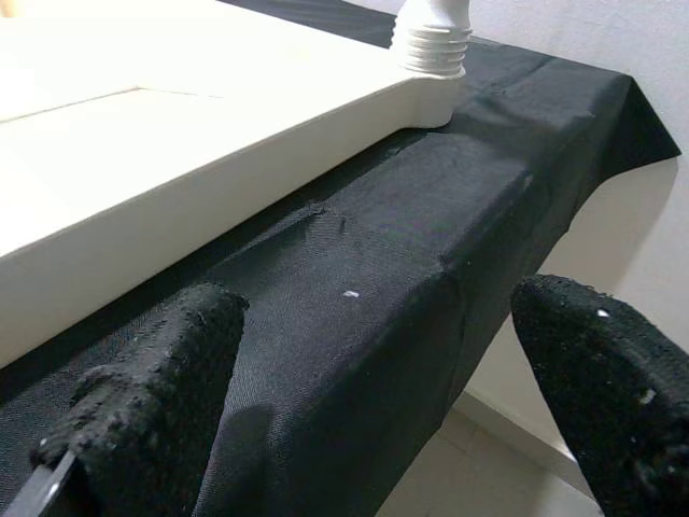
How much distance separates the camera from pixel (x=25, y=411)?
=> The camera is separated from pixel (x=25, y=411) by 11.9 centimetres.
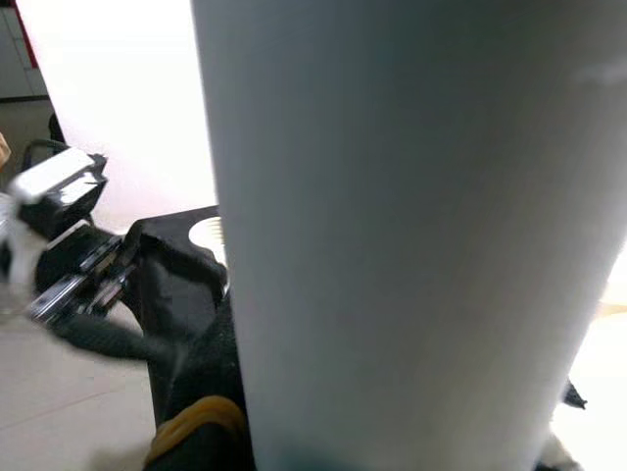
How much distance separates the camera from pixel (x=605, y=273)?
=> The camera is separated from pixel (x=605, y=273) by 5.4 centimetres.
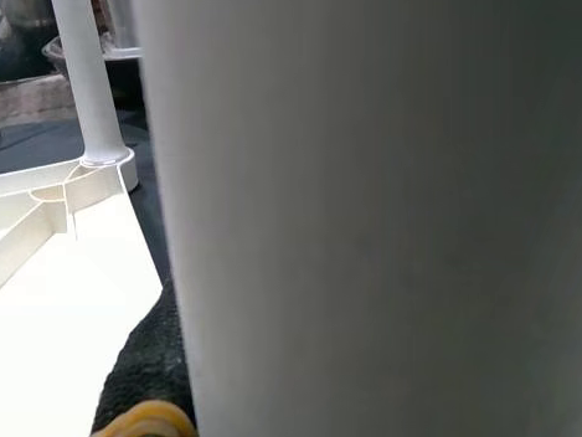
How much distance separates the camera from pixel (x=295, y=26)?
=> The camera is separated from pixel (x=295, y=26) by 4.0 centimetres.
